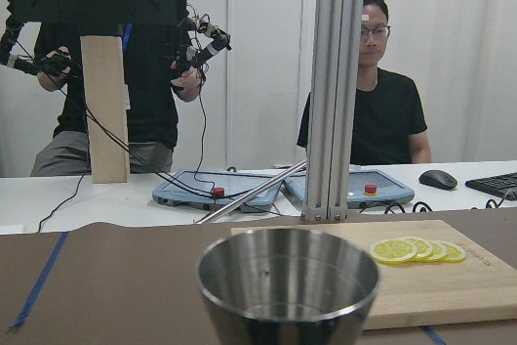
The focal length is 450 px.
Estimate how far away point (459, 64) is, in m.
2.599
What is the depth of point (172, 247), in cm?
63.0
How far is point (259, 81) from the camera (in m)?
2.603
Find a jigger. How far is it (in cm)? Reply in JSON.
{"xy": [288, 291], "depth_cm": 19.5}
